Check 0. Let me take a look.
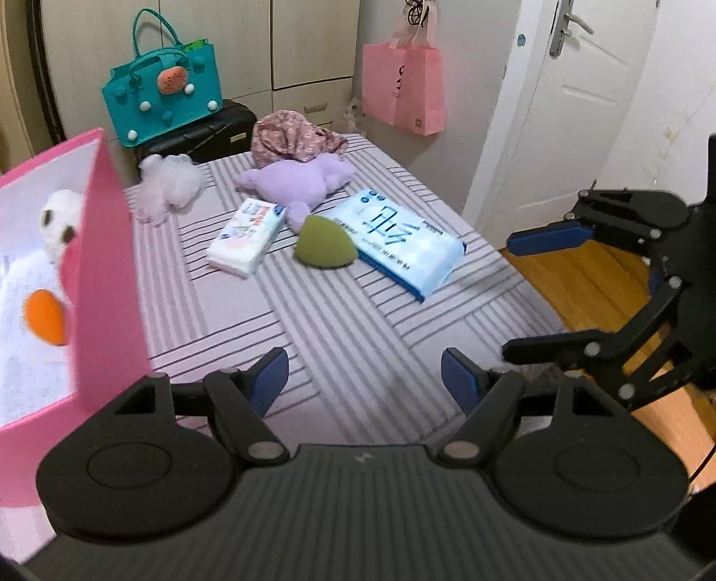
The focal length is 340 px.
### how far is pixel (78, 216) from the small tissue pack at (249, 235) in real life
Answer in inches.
6.5 inches.

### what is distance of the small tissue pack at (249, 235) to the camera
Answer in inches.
10.4 inches.

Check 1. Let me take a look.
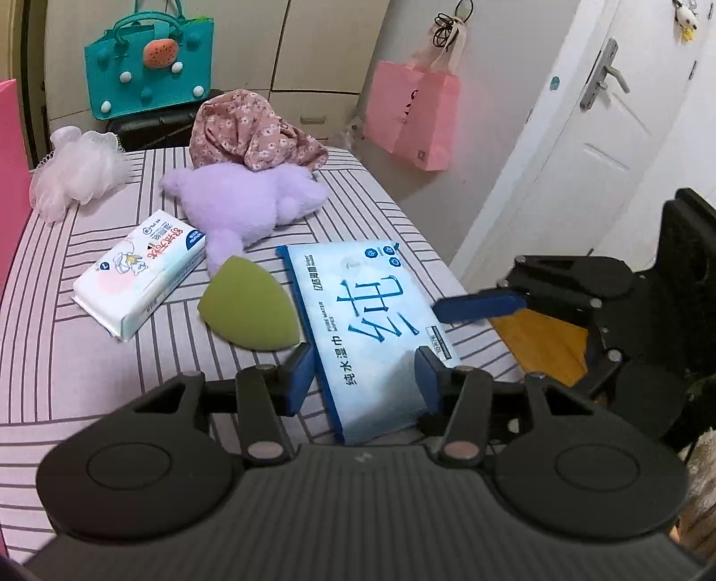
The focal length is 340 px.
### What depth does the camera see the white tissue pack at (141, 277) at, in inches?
5.6 inches.

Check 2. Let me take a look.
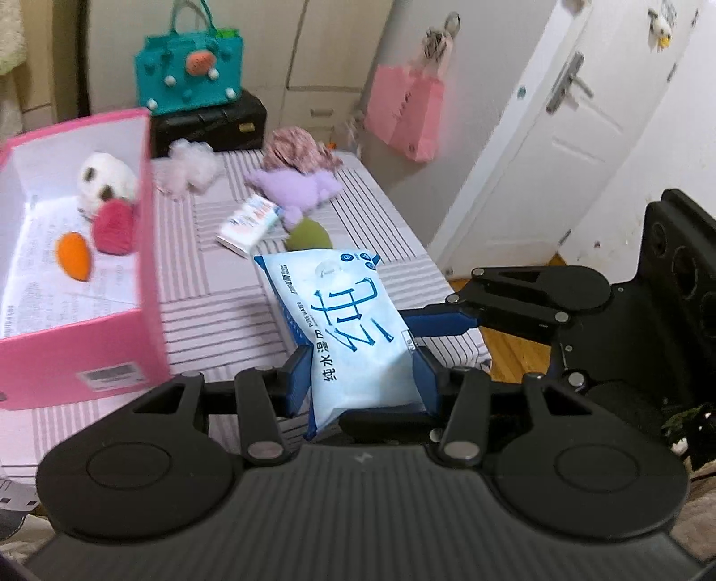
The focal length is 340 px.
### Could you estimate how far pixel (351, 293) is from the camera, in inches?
7.3 inches.

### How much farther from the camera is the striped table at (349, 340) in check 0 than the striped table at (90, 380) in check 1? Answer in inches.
4.6 inches.

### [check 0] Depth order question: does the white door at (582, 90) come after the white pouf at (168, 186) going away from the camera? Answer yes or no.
Yes.

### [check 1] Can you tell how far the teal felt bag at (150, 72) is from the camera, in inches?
19.8 inches.

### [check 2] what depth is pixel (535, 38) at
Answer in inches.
23.1 inches.

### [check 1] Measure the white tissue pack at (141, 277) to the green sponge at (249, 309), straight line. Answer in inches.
2.5 inches.

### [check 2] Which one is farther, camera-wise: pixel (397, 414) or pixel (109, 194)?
Pixel (109, 194).

